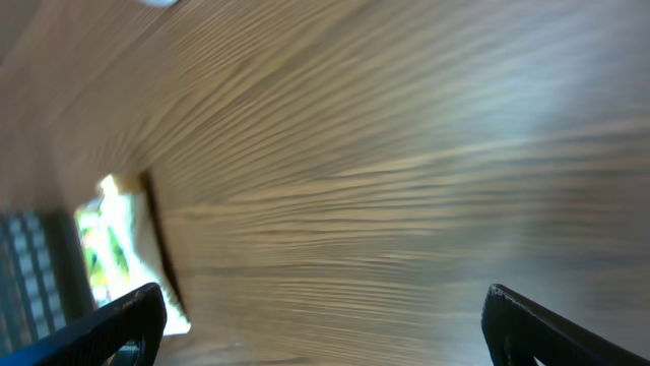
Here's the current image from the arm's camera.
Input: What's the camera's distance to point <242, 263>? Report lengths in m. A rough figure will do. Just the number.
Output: 0.34
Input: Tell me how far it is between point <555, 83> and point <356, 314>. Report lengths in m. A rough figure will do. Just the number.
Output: 0.21
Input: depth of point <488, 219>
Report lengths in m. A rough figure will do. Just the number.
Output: 0.21
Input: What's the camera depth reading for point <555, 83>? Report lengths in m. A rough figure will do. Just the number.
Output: 0.18
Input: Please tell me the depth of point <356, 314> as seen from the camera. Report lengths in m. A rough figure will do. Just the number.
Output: 0.27
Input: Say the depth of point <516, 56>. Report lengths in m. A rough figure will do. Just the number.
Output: 0.19
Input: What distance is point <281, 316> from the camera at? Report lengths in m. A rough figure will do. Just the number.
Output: 0.32
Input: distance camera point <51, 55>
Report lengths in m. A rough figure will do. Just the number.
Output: 0.53
